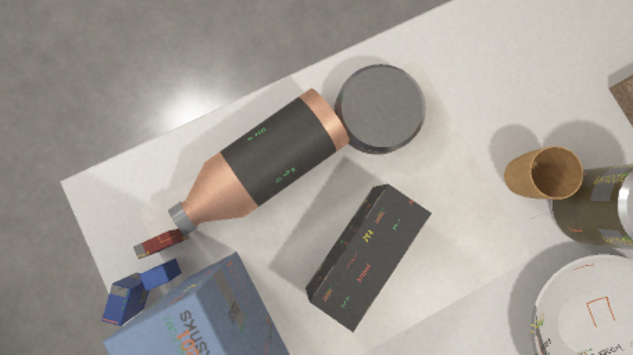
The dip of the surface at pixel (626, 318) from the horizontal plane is 34°.
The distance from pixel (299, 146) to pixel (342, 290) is 12.9cm.
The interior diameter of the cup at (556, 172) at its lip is 4.5cm.
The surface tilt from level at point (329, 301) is 0°.
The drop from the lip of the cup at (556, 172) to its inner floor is 6.1cm.
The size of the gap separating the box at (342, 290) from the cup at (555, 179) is 9.6cm.
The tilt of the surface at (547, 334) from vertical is 53°.
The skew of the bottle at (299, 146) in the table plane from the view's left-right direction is 36°.
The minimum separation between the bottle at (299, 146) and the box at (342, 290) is 4.9cm.
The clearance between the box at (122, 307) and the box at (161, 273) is 0.5cm.
